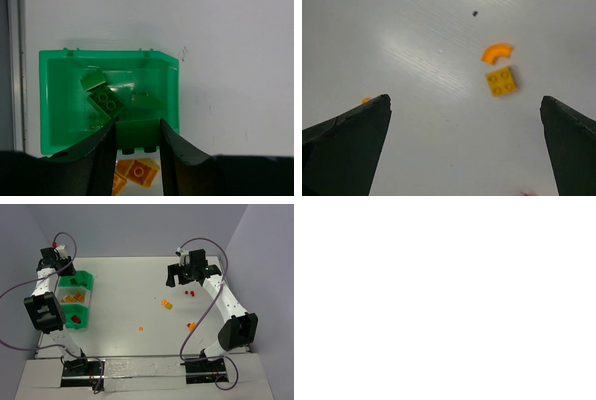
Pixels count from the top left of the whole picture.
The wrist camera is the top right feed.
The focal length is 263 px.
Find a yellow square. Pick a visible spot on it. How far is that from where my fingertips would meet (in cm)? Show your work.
Where the fingertips would meet: at (464, 101), depth ~ 14.9 cm
Yellow square: at (500, 80), depth ~ 33.6 cm
Ahead = object depth - fingertip depth = 33.6 - 14.9 = 18.7 cm
Right of the fingertips ~ 4.0 cm
Down from the fingertips ~ -0.3 cm
Distance = sqrt(ahead**2 + right**2 + down**2) = sqrt(18.7**2 + 4.0**2 + (-0.3)**2) = 19.1 cm
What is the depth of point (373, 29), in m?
0.399
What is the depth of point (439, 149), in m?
0.389
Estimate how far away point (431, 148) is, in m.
0.393
